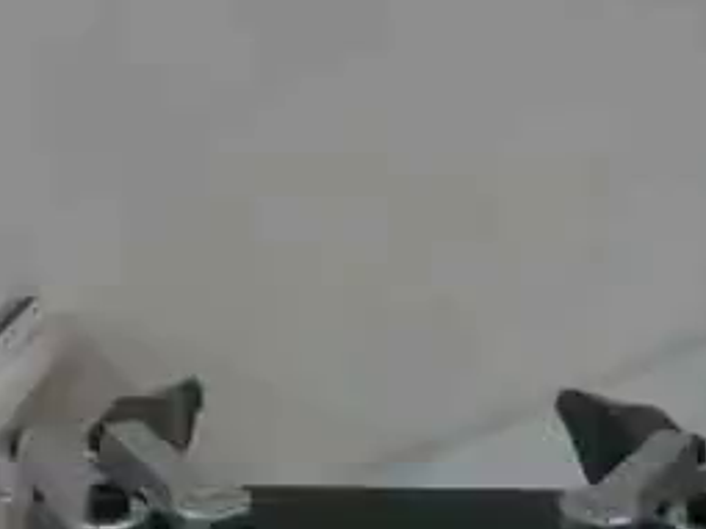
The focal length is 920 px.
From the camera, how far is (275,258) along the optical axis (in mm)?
673

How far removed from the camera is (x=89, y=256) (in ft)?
2.269

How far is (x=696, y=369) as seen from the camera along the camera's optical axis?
62.8 cm

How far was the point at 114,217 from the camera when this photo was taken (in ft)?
2.232

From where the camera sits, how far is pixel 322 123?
2.102 feet

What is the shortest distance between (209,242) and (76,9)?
193 mm

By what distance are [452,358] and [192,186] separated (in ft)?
0.746

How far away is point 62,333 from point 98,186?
115 millimetres

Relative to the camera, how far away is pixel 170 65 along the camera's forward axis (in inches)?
25.28

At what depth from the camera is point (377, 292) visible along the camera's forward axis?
670mm

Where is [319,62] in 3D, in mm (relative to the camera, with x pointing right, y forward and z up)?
(-23, 629, 141)

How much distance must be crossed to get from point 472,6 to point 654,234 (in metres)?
0.201

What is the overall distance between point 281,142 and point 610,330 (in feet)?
0.884

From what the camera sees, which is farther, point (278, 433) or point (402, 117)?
point (278, 433)

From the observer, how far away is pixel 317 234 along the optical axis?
2.178 ft

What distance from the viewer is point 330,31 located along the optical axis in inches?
24.46

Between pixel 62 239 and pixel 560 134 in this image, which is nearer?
pixel 560 134

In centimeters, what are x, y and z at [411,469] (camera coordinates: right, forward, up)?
(4.2, 67.7, -14.7)

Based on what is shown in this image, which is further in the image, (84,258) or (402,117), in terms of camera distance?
(84,258)

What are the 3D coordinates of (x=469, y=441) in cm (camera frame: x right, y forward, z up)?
(8.4, 67.3, -12.6)

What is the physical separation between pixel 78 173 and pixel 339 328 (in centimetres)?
22.5
